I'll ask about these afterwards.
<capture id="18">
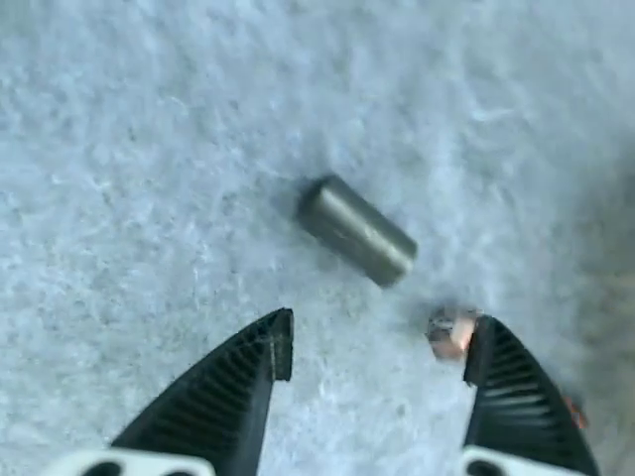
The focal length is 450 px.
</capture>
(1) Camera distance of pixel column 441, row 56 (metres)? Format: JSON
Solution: {"answer_m": 0.128}
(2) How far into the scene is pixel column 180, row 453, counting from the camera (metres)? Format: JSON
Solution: {"answer_m": 0.078}
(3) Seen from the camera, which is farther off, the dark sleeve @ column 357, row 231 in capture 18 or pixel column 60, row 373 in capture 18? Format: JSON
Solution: {"answer": "pixel column 60, row 373 in capture 18"}
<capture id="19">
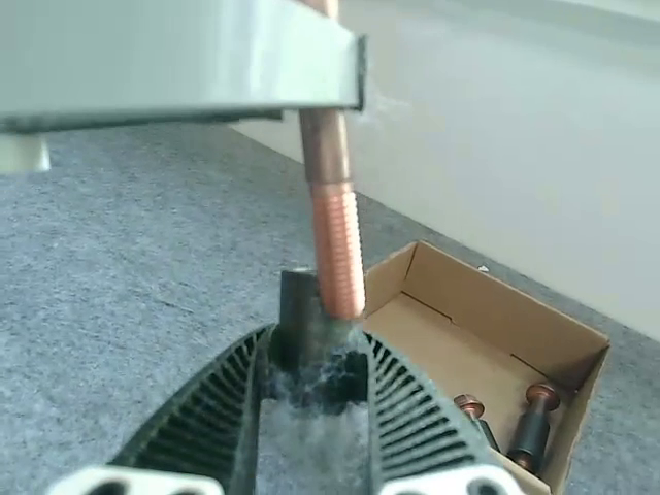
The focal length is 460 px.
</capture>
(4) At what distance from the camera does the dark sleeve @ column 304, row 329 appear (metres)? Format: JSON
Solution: {"answer_m": 0.108}
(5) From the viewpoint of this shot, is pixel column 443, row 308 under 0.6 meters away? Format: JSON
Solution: {"answer": true}
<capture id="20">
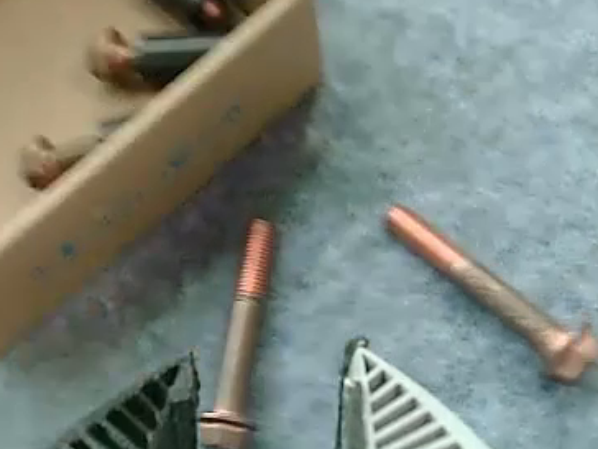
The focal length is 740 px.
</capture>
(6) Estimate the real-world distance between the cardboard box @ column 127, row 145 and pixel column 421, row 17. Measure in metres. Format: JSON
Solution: {"answer_m": 0.122}
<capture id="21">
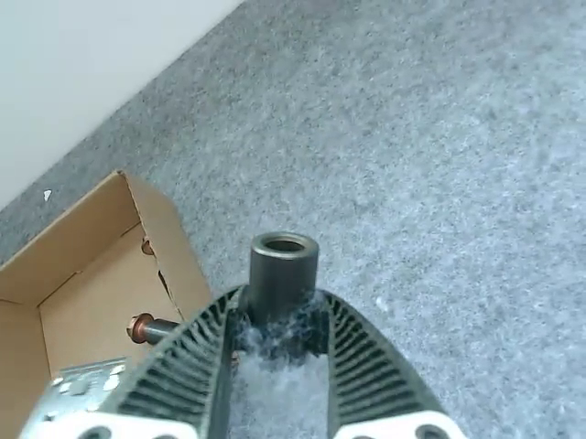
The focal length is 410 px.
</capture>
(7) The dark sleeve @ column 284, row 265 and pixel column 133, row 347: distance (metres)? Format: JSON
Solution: {"answer_m": 0.236}
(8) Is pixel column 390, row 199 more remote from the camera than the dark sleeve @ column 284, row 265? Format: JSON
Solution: {"answer": true}
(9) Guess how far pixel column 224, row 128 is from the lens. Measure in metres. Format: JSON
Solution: {"answer_m": 0.338}
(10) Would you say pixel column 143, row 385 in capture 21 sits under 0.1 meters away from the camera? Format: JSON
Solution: {"answer": true}
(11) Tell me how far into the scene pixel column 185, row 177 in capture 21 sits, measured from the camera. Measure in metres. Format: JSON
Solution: {"answer_m": 0.337}
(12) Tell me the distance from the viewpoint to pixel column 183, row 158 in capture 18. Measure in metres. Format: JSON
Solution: {"answer_m": 0.134}
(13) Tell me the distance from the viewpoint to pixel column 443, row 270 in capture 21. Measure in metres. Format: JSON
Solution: {"answer_m": 0.227}
